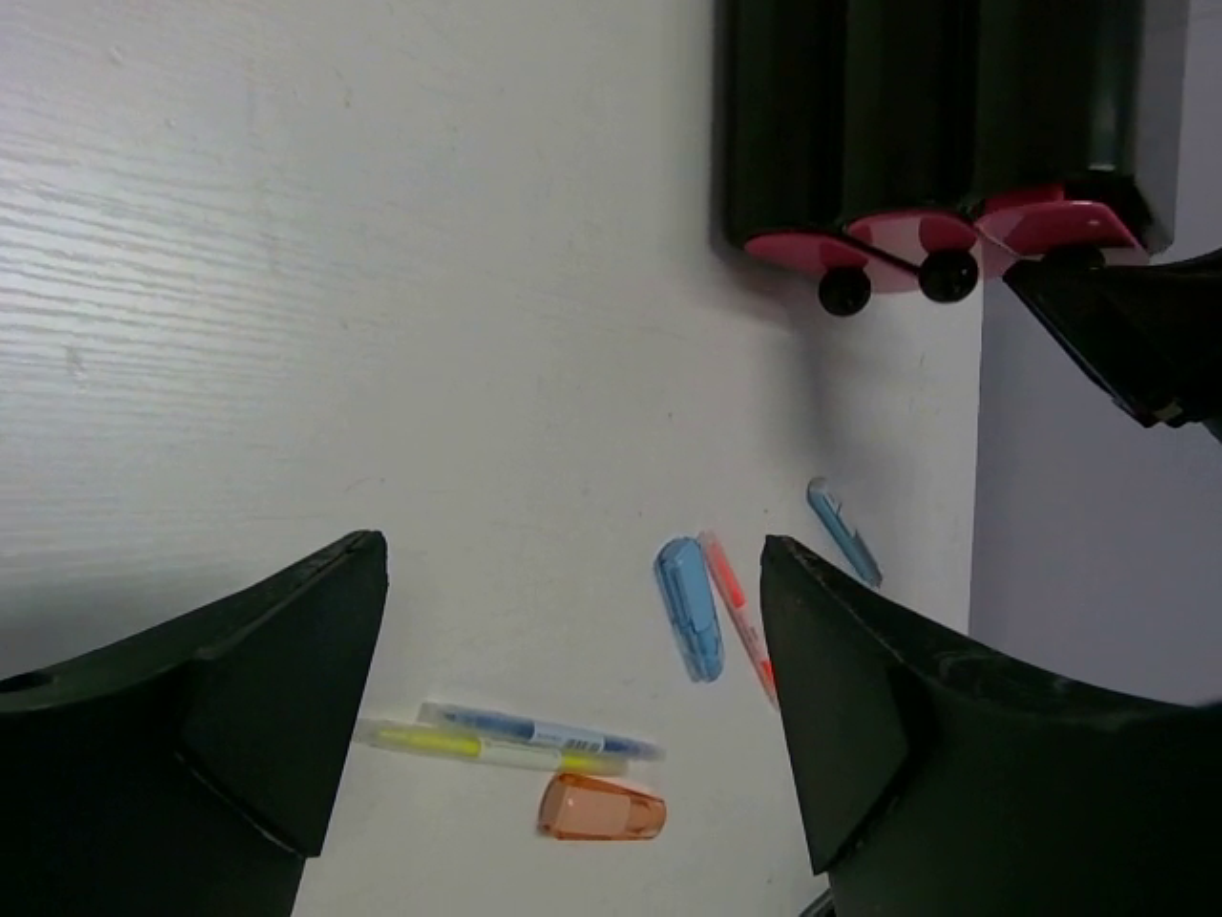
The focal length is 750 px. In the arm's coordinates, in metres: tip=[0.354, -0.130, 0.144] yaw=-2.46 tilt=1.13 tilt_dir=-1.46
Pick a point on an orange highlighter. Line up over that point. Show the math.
Orange highlighter: pixel (732, 593)
Going straight down, the gripper lands at: (270, 514)
Gap right in the picture ~ 0.262 m
Gap up in the picture ~ -0.061 m
Picture right, in the arm's axes = (cos(yaw), sin(yaw)) = (cos(-2.46), sin(-2.46)) = (-0.777, -0.630)
Picture up, in the arm's axes = (-sin(yaw), cos(yaw)) = (0.630, -0.777)
Move = gap right * picture right + gap up * picture up = 0.262 * (-0.777, -0.630) + (-0.061) * (0.630, -0.777) = (-0.242, -0.118) m
Target = tip + move = (0.354, -0.130) + (-0.242, -0.118) = (0.112, -0.248) m
Distance to move = sqrt((-0.242)**2 + (-0.118)**2) = 0.269 m
Lined up before the move (within 0.02 m)? 0.269 >= 0.02, so no
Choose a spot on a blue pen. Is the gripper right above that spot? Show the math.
Blue pen: pixel (493, 725)
Going straight down, the gripper lands at: (270, 514)
Gap right in the picture ~ 0.093 m
Gap up in the picture ~ -0.092 m
Picture right, in the arm's axes = (cos(yaw), sin(yaw)) = (cos(-2.46), sin(-2.46)) = (-0.777, -0.630)
Picture up, in the arm's axes = (-sin(yaw), cos(yaw)) = (0.630, -0.777)
Move = gap right * picture right + gap up * picture up = 0.093 * (-0.777, -0.630) + (-0.092) * (0.630, -0.777) = (-0.130, 0.013) m
Target = tip + move = (0.354, -0.130) + (-0.130, 0.013) = (0.224, -0.117) m
Distance to move = sqrt((-0.130)**2 + 0.013**2) = 0.131 m
Lined up (within 0.02 m)? 0.131 >= 0.02, so no
